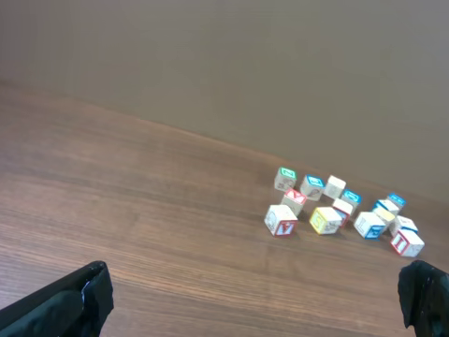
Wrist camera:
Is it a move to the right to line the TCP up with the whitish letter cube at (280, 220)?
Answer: Yes.
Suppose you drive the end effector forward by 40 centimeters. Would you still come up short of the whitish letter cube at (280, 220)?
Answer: No.
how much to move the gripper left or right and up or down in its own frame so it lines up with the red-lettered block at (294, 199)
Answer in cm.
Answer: 4.9 centimeters right / 16.9 centimeters down.
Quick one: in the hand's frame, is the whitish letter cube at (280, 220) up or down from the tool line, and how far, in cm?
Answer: 16.5 centimeters down.
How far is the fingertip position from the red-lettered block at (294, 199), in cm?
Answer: Roughly 36.3 centimeters.
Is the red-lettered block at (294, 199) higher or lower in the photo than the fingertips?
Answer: Higher.
